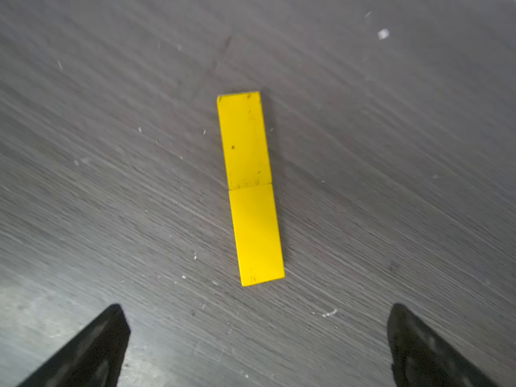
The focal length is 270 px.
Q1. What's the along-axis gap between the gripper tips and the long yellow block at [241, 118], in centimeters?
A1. roughly 11.2 cm

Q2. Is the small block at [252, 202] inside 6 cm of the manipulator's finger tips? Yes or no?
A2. no

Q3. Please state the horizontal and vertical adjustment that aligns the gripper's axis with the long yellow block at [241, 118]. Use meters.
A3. 0.016 m left, 0.032 m up

